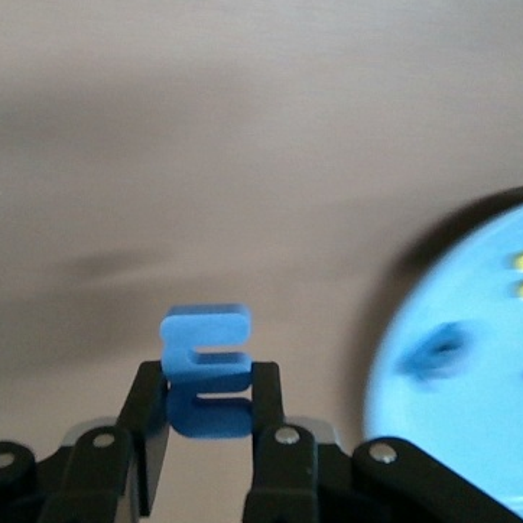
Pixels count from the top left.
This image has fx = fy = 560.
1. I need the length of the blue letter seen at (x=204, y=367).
Approximately 0.035 m.
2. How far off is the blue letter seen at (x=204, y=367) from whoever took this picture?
Estimated at 0.146 m.
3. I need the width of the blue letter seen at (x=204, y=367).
Best guess: 0.024 m.
